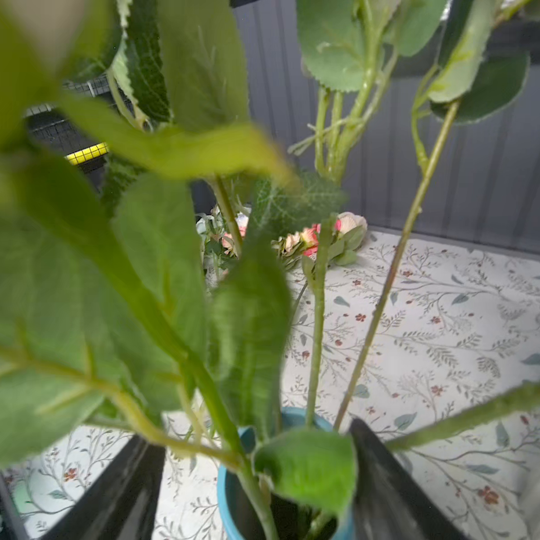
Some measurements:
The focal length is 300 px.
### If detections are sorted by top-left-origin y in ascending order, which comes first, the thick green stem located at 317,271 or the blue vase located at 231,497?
The thick green stem.

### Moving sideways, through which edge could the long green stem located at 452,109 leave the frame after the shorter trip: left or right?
Right.

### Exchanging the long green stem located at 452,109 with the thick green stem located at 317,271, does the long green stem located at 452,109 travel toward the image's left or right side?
Left.

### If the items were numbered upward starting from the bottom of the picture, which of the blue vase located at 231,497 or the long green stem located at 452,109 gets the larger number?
The long green stem.

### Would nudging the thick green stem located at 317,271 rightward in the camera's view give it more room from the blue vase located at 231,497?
Yes.

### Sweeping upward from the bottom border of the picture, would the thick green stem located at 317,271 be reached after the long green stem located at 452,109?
No.

